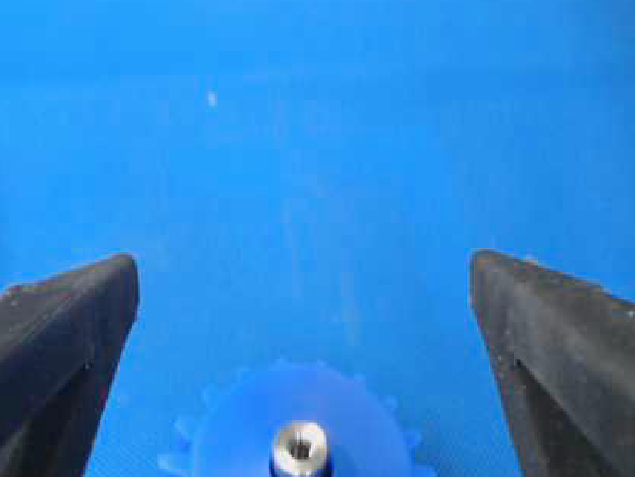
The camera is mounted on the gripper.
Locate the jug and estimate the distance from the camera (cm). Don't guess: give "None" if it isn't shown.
None
